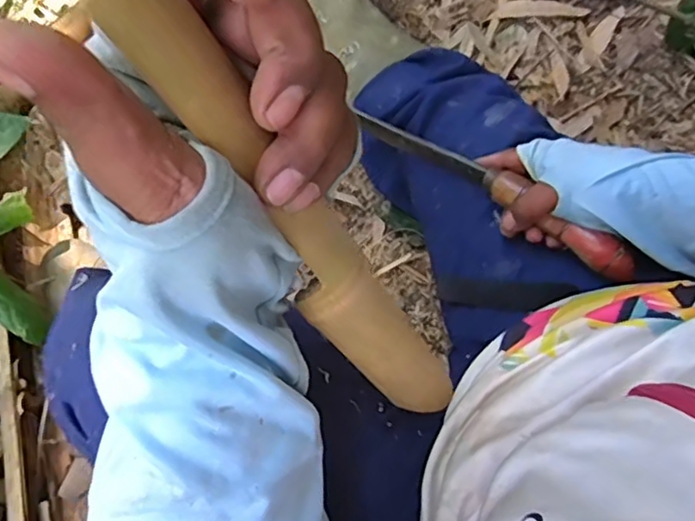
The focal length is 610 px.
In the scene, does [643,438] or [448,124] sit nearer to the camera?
[643,438]

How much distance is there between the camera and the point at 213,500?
0.232 meters

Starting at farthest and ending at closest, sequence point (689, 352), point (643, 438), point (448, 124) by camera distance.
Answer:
point (448, 124), point (689, 352), point (643, 438)

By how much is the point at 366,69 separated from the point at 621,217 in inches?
14.58

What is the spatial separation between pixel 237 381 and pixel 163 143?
0.096 meters

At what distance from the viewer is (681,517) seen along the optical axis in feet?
0.682

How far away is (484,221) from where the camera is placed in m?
0.574

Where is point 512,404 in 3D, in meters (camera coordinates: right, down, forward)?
(0.089, 0.078, 0.332)

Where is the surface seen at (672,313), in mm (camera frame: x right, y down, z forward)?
(171, 28, 323)

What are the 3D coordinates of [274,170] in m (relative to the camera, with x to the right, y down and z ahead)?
(-0.023, -0.028, 0.193)

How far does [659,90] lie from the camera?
0.781 m

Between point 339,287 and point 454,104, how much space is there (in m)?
0.446

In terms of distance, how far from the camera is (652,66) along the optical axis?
0.798m

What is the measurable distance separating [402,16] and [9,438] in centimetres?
76.1

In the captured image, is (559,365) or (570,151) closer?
(559,365)

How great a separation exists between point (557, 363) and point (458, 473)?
0.263 ft

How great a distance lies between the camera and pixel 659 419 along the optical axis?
24.7cm

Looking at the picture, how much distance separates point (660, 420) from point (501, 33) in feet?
2.367

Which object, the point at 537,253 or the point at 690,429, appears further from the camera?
the point at 537,253

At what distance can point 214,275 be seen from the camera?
184 mm

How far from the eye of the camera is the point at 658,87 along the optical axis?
0.784 metres

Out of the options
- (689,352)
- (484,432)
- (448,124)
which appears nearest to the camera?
(689,352)

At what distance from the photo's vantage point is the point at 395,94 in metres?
0.691
